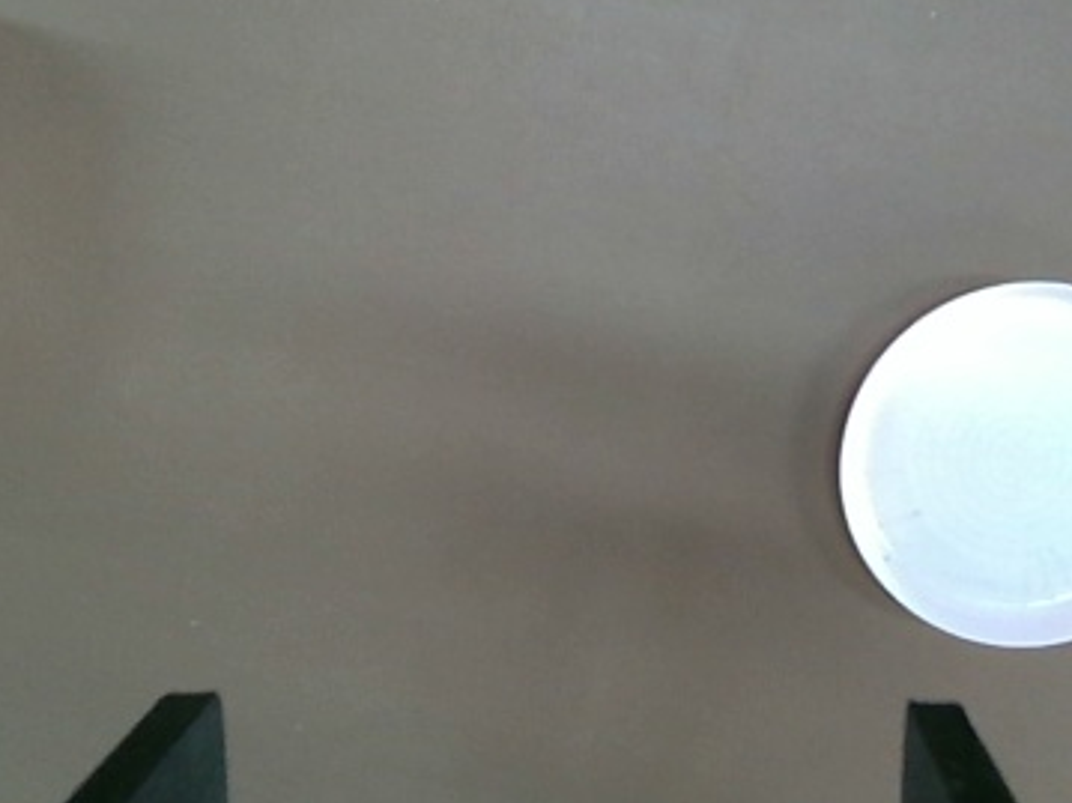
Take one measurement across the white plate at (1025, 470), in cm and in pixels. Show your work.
Physical span: about 18.6 cm
Edges: (1028, 285), (1028, 646)
Span in the image = 646 - 285 = 361 px
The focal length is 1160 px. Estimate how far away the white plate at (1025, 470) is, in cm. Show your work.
Depth = focal length * physical span / span in the image = 1160 * 18.6 / 361 = 59.8 cm
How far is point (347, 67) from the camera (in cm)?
57.4
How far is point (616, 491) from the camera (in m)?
0.60
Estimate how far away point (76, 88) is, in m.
0.58
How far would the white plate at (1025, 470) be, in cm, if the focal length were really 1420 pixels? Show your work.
Depth = focal length * physical span / span in the image = 1420 * 18.6 / 361 = 73.2 cm
